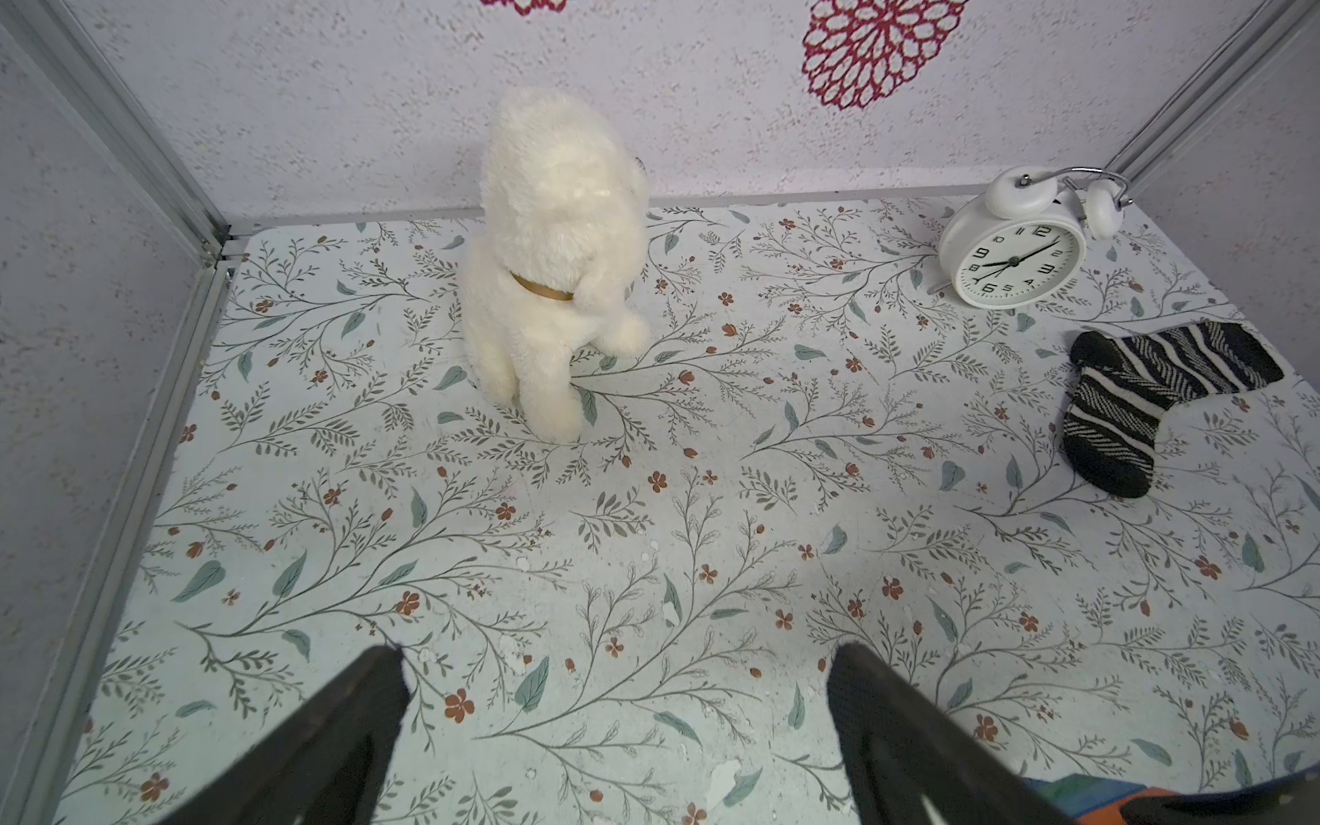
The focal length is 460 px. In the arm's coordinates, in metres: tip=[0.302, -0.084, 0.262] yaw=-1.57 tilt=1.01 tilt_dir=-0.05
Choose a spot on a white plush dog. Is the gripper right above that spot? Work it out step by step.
White plush dog: at (547, 270)
Going straight down, the gripper lands at: (602, 692)
Offset right in the image ≈ -0.042 m
Offset up in the image ≈ 0.211 m
Image right, in the arm's axes = (cos(yaw), sin(yaw)) = (cos(-1.57), sin(-1.57)) = (0.001, -1.000)
Image up, in the arm's axes = (-sin(yaw), cos(yaw)) = (1.000, 0.001)
Move = offset right × image right + offset up × image up = -0.042 × (0.001, -1.000) + 0.211 × (1.000, 0.001) = (0.211, 0.042) m
Goal = tip + move = (0.302, -0.084) + (0.211, 0.042) = (0.513, -0.042) m
Distance to move = √(0.211² + 0.042²) = 0.215 m
Lined up (within 0.02 m)? 0.215 ≥ 0.02, so no
